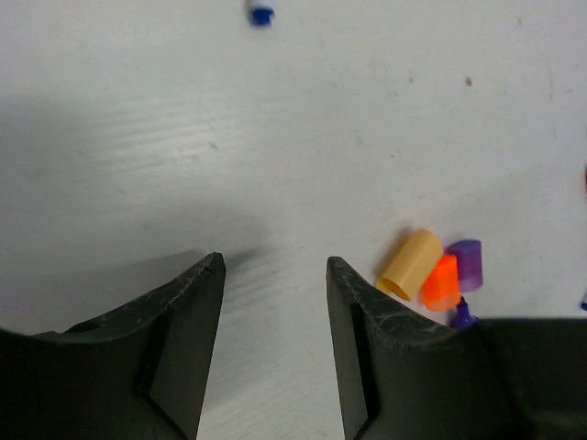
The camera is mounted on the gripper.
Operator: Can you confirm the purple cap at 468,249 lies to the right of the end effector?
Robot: Yep.
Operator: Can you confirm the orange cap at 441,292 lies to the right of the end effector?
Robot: Yep.
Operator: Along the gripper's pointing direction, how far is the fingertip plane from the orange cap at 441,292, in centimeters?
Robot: 3
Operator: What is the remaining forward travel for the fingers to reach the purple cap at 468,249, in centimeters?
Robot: 6
